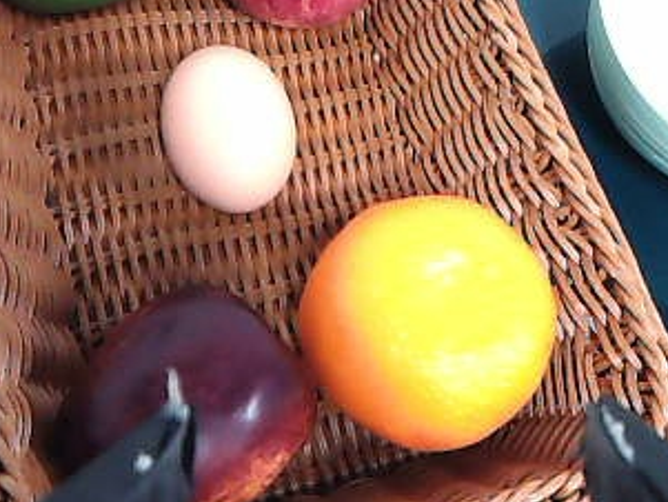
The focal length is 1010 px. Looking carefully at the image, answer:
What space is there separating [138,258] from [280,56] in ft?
0.317

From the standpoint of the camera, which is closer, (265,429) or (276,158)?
(265,429)

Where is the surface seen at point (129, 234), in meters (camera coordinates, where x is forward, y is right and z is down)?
(0.341, -0.068, -0.006)

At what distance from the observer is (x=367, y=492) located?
0.308m

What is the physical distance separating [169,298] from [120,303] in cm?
5.6

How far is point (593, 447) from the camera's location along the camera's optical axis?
0.117 m

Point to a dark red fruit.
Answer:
(198, 389)

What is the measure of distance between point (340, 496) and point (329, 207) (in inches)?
4.04

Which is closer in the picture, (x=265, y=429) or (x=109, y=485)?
(x=109, y=485)

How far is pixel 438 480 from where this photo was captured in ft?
1.002

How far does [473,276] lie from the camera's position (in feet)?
0.948

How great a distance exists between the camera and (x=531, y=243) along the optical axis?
0.333 meters

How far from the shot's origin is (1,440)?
0.256m

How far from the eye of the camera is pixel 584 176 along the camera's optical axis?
1.065 ft

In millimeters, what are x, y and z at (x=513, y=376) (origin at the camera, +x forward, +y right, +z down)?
(287, 51, 36)

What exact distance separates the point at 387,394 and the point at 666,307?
0.485ft

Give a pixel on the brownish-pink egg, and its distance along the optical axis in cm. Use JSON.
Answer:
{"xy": [225, 123], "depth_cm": 32.1}

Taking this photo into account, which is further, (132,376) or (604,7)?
(604,7)

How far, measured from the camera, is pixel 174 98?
1.083 feet
